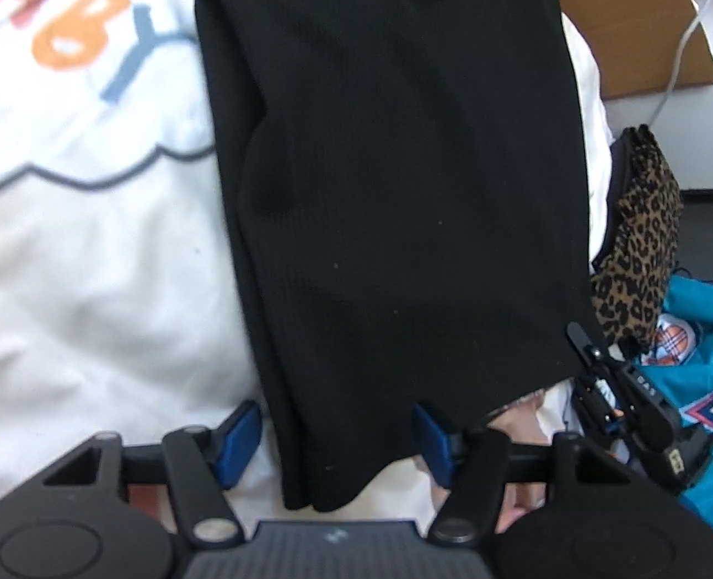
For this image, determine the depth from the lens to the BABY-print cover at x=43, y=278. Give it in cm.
approx. 9.5 centimetres
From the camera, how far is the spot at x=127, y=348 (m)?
approx. 0.112 metres
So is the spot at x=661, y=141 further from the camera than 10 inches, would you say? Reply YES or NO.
YES
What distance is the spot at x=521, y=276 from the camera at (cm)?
approx. 27.3 centimetres
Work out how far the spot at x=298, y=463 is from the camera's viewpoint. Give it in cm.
approx. 15.3 centimetres
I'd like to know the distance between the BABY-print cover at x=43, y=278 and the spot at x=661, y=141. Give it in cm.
approx. 71.7 centimetres
